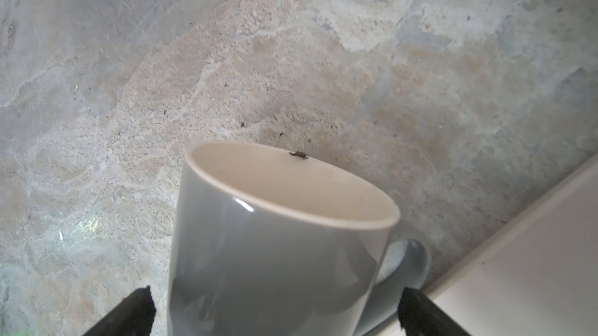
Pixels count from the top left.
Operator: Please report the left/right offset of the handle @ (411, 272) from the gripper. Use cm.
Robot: Right by 7 centimetres.
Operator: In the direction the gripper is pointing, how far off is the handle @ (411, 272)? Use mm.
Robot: Approximately 27 millimetres.
